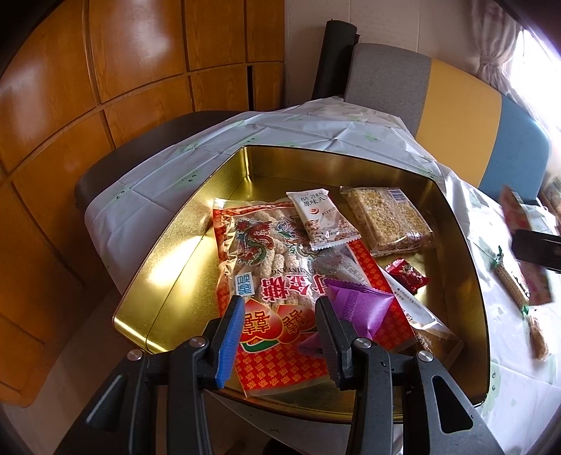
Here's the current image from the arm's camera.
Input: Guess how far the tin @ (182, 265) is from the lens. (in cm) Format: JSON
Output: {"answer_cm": 20.3}
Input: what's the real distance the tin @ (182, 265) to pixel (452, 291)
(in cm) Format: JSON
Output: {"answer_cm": 27.6}
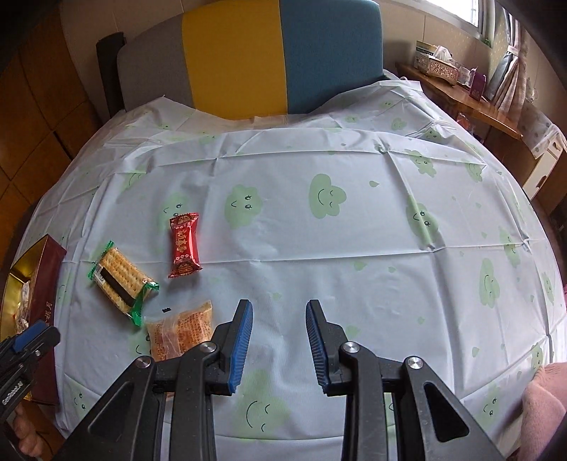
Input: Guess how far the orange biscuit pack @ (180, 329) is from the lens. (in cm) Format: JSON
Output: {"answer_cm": 16.3}
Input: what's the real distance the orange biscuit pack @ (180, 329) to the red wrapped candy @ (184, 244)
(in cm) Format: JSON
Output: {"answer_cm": 8.9}
